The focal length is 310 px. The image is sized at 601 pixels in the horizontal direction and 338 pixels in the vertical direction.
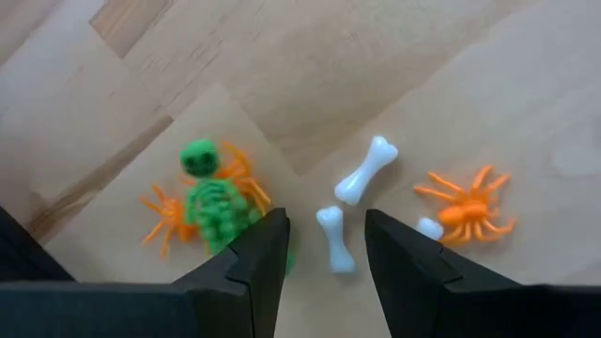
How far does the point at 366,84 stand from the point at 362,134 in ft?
0.052

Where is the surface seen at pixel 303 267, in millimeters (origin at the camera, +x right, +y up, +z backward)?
(0, -36, -114)

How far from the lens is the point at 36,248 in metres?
0.120

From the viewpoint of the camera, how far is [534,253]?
10.5 cm

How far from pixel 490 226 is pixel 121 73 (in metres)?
0.136

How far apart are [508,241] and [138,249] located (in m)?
0.137

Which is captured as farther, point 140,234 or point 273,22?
point 140,234

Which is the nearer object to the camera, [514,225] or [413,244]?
[413,244]

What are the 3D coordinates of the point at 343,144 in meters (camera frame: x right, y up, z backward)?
(0.014, 0.009, -0.102)

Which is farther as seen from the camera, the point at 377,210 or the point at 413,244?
the point at 377,210

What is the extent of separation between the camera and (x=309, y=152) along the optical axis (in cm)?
10.3

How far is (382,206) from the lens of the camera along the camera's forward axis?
106 mm

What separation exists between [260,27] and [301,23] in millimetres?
13

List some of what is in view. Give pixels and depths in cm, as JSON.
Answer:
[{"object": "green skeleton", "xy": [214, 199], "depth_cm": 10.7}, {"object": "white bone", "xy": [333, 238], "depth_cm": 10.9}]

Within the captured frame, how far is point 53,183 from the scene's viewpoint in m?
0.115

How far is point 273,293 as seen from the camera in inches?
3.16

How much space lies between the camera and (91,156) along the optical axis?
11.1 cm

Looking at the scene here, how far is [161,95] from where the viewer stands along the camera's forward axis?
0.338 ft
